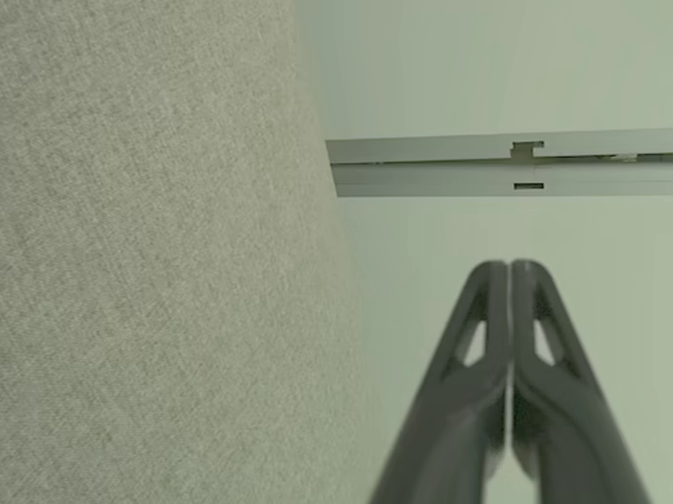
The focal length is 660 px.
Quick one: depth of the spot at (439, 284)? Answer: Estimated at 825 millimeters.
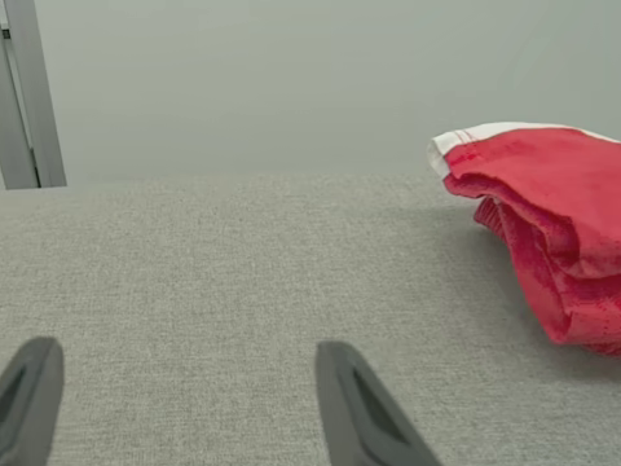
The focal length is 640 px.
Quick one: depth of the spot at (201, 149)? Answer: Estimated at 754 millimeters.
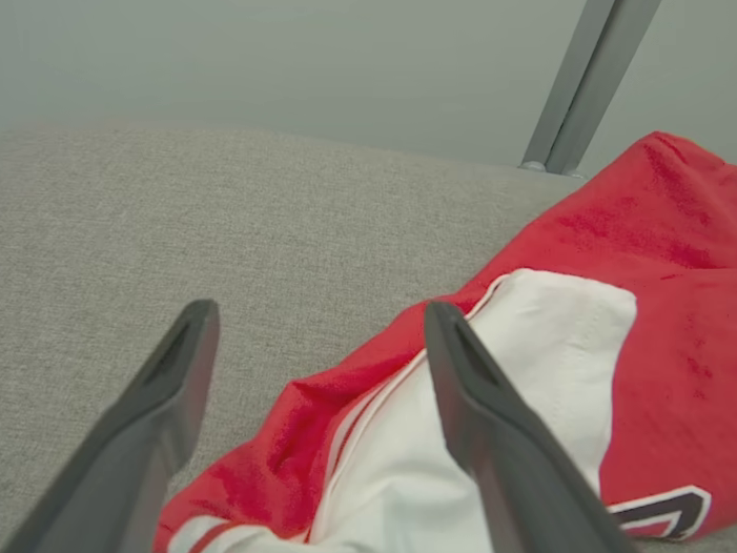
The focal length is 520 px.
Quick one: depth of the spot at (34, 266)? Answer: Estimated at 233 millimeters.
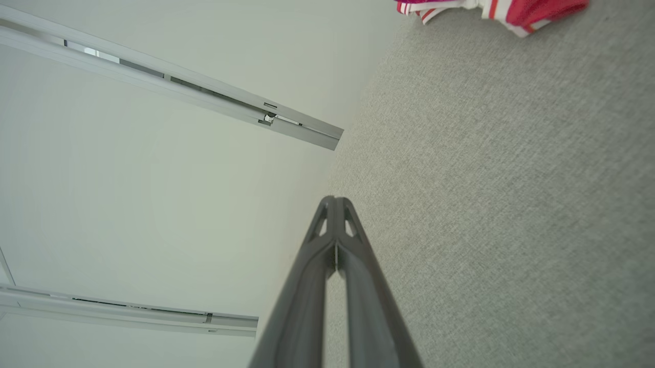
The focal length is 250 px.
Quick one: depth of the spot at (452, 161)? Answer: Estimated at 179 millimeters.
